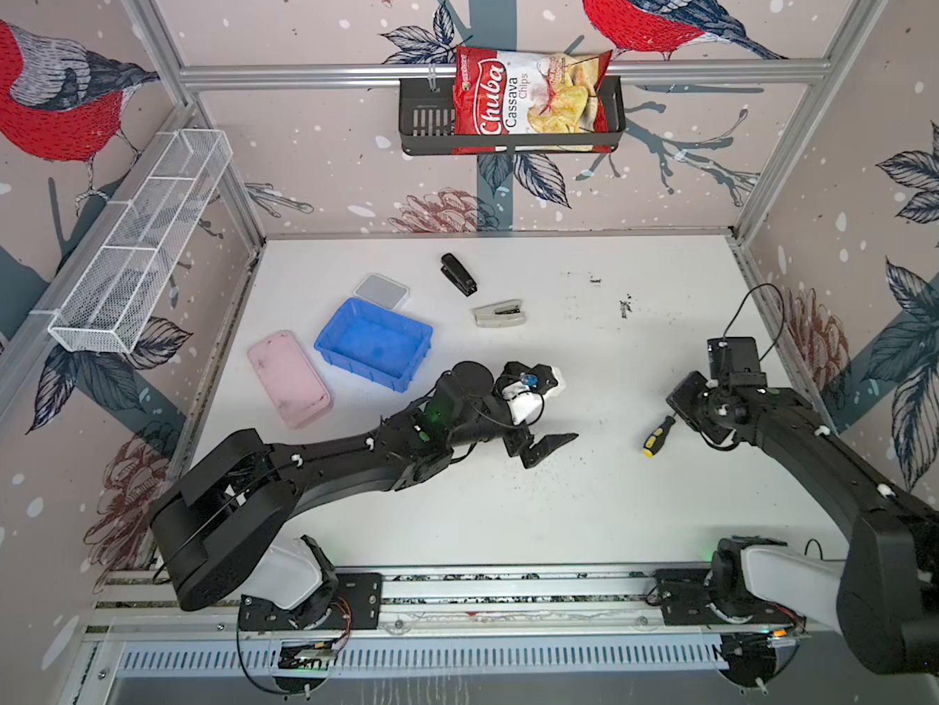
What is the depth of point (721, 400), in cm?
66.8
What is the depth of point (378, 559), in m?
0.818
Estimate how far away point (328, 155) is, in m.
1.114
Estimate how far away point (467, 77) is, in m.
0.888
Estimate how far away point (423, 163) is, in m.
1.139
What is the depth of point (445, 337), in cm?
105.4
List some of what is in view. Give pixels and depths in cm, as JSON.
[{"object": "grey plastic container", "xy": [380, 289], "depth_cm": 111.2}, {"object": "black stapler", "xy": [451, 266], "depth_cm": 112.5}, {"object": "beige stapler", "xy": [502, 313], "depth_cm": 105.7}, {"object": "red cassava chips bag", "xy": [498, 91], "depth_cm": 89.0}, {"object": "white wire mesh shelf", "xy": [100, 316], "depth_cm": 69.9}]
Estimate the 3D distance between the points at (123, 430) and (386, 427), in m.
0.513
